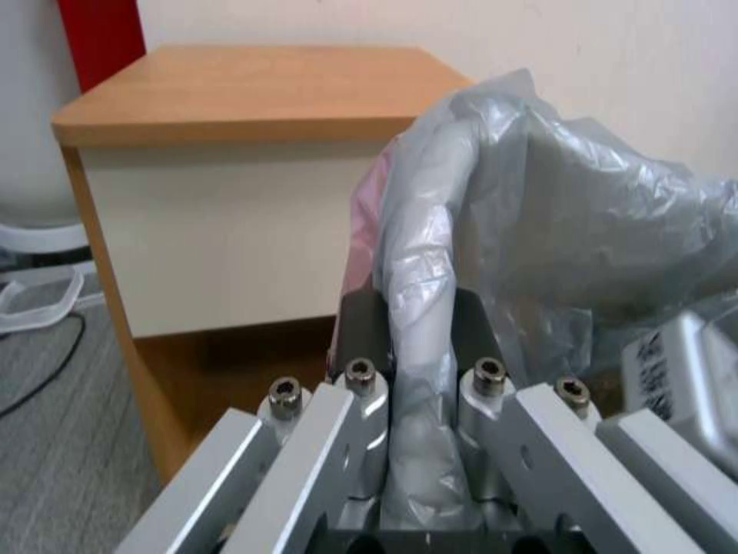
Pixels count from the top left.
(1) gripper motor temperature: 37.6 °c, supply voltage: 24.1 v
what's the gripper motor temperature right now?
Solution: the gripper motor is at 37.6 °c.
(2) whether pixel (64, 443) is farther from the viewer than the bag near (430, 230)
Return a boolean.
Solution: true
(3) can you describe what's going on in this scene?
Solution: a metal gripper is holding a bunched-up piece of translucent plastic bag. behind it is a small wooden cabinet with a pale front panel and an open space underneath, standing against a light wall. the floor on the left is grey, with a dark cable and some clear or white plastic pieces on it.
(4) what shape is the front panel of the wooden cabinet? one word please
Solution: rectangular
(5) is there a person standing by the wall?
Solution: no, nobody's in view
